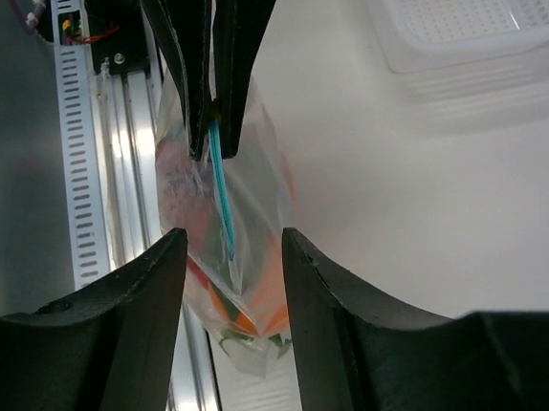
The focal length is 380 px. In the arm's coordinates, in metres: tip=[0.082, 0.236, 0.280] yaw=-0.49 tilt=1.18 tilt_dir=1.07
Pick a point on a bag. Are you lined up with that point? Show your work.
Bag: at (233, 287)
Going straight down, the gripper lands at: (227, 278)
Gap right in the picture ≈ 0.001 m
Gap up in the picture ≈ -0.017 m
Picture right, in the arm's axes = (cos(yaw), sin(yaw)) = (cos(-0.49), sin(-0.49)) = (0.882, -0.471)
Picture up, in the arm's axes = (-sin(yaw), cos(yaw)) = (0.471, 0.882)
Move = gap right × picture right + gap up × picture up = 0.001 × (0.882, -0.471) + (-0.017) × (0.471, 0.882) = (-0.007, -0.015) m
Goal = tip + move = (0.082, 0.236) + (-0.007, -0.015) = (0.075, 0.221) m
Length of the move = √((-0.007)² + (-0.015)²) = 0.017 m
Lined up (within 0.02 m)? 0.017 < 0.02, so yes
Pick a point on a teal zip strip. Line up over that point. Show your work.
Teal zip strip: at (214, 128)
Going straight down, the gripper lands at: (227, 278)
Gap right in the picture ≈ -0.009 m
Gap up in the picture ≈ 0.040 m
Picture right, in the arm's axes = (cos(yaw), sin(yaw)) = (cos(-0.49), sin(-0.49)) = (0.882, -0.471)
Picture up, in the arm's axes = (-sin(yaw), cos(yaw)) = (0.471, 0.882)
Move = gap right × picture right + gap up × picture up = -0.009 × (0.882, -0.471) + 0.040 × (0.471, 0.882) = (0.011, 0.040) m
Goal = tip + move = (0.082, 0.236) + (0.011, 0.040) = (0.093, 0.276) m
Length of the move = √(0.011² + 0.040²) = 0.041 m
Lined up to begin with (within 0.02 m)? 0.041 ≥ 0.02, so no
